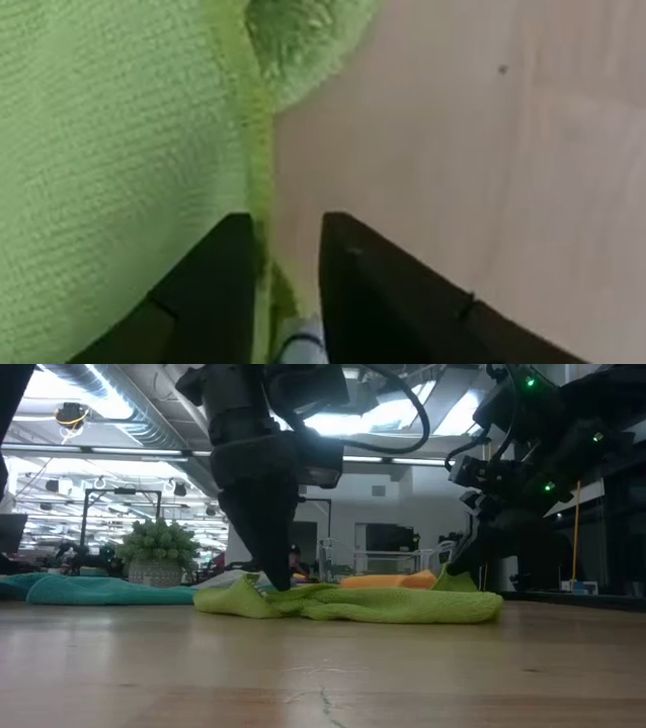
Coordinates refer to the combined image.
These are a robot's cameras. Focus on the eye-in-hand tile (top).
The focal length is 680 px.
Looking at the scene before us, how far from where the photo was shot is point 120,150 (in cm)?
12.2

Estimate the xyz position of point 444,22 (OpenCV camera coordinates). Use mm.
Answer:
(23, -32, 136)

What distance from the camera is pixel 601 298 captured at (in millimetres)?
150

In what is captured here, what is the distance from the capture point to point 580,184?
5.74 inches

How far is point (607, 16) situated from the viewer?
0.143 m

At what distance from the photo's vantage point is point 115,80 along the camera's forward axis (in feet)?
0.391

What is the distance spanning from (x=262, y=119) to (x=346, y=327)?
5.1 cm

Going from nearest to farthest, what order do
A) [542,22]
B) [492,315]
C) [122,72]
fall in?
1. [492,315]
2. [122,72]
3. [542,22]

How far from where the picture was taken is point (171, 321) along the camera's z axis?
6.9 cm

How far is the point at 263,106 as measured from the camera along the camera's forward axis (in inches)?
4.97

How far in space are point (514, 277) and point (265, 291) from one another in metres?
0.054

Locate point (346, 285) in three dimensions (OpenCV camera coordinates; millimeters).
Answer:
(3, 13, 87)

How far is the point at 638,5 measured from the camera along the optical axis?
144mm

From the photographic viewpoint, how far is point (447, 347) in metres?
0.067

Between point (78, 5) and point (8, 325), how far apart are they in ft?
0.203

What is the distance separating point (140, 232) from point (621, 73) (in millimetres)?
101

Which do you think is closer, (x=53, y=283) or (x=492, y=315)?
(x=492, y=315)

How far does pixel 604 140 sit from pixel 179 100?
86 mm

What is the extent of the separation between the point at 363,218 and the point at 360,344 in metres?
0.055

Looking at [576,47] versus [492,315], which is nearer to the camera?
[492,315]

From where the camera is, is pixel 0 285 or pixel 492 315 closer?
pixel 492 315

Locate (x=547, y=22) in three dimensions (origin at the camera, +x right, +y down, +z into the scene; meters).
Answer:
(0.044, -0.032, 0.140)

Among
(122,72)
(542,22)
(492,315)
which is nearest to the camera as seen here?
(492,315)
